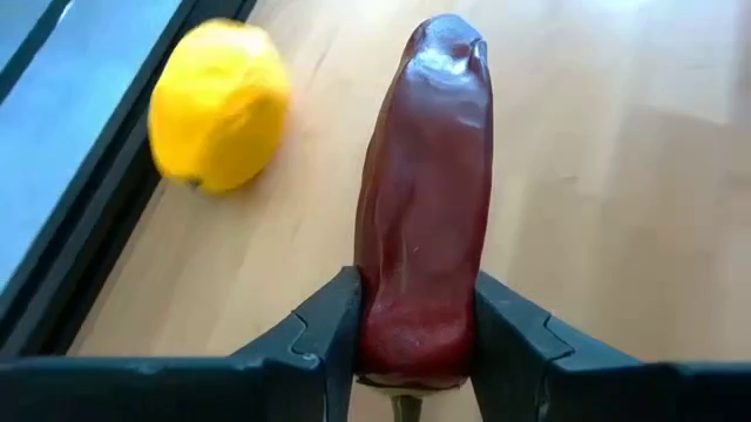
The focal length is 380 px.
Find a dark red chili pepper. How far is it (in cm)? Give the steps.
Position in the image: (424, 201)
Endpoints: (357, 210), (486, 224)
Apparent size = sqrt((486 - 357)**2 + (224 - 210)**2) = 130 px
Actual size ~ 3.3 cm
Distance from the camera = focal length * actual size / apparent size = 380 * 3.3 / 130 = 9.6 cm
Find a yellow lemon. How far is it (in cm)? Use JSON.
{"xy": [220, 104], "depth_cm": 13.3}
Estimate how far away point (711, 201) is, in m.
0.160
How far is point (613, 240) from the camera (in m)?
0.156
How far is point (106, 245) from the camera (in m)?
0.154
